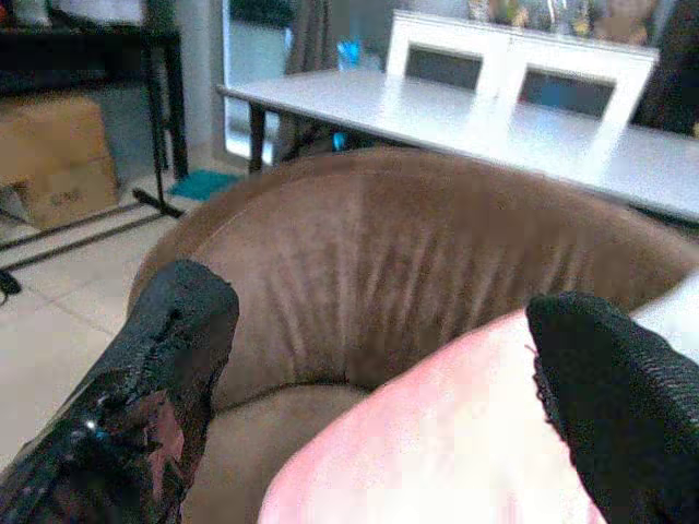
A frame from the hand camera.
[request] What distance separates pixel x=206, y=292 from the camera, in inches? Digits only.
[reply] 3.5
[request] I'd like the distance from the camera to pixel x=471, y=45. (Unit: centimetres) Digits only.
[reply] 123.3
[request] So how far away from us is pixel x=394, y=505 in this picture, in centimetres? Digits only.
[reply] 31.0
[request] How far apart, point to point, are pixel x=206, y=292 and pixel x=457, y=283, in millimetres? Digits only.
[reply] 558
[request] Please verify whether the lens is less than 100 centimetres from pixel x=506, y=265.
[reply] Yes.
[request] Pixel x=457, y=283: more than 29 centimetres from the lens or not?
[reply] Yes.
